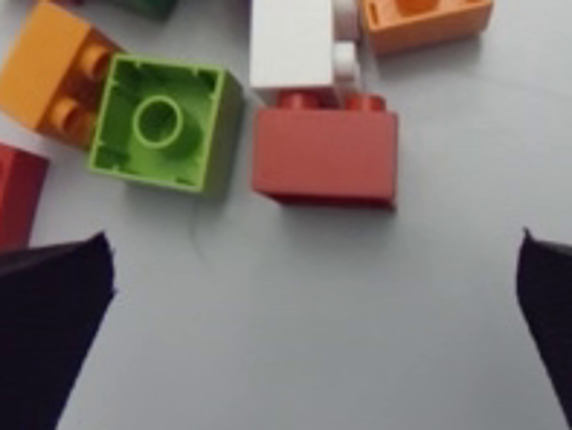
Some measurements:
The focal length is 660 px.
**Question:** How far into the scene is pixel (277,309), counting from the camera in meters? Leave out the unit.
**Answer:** 0.173

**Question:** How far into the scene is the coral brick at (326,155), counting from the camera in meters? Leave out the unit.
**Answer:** 0.142

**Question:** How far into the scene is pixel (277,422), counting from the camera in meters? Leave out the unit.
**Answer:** 0.171

